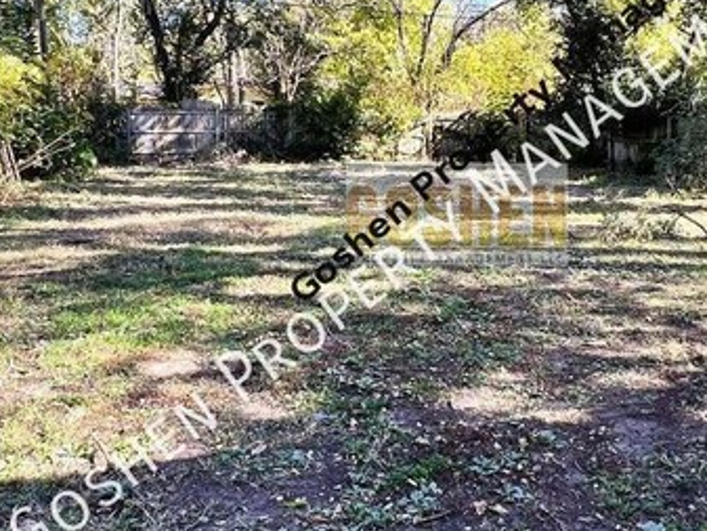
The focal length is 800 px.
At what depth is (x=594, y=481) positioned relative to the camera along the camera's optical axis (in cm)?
227

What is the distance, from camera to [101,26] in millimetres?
22003

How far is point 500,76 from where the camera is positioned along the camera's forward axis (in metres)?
18.3

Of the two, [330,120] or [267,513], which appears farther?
[330,120]

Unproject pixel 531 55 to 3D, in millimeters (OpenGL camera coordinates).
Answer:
(4105, 4834, -17778)

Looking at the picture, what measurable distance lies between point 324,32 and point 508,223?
10.5m

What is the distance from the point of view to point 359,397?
2995 mm

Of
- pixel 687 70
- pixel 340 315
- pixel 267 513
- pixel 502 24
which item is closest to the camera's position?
pixel 267 513

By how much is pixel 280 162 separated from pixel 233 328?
35.2 feet

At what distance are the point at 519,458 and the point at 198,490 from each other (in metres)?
0.94

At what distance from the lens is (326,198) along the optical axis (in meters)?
8.76

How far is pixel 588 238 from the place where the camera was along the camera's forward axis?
19.7ft

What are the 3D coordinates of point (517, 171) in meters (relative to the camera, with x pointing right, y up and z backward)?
(2.14, 1.23, -10.17)

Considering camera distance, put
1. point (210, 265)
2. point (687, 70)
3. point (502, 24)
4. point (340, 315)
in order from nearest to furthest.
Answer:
point (340, 315)
point (210, 265)
point (687, 70)
point (502, 24)

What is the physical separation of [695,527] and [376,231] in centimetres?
446

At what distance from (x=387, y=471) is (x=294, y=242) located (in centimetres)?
376

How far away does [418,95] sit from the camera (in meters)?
18.1

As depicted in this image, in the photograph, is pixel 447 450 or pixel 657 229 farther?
pixel 657 229

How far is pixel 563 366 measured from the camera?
3212 mm

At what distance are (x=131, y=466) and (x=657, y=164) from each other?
8.03m

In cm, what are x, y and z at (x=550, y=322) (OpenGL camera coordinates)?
(96, -28, -383)

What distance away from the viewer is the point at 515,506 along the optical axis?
216cm

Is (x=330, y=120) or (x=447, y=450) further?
(x=330, y=120)
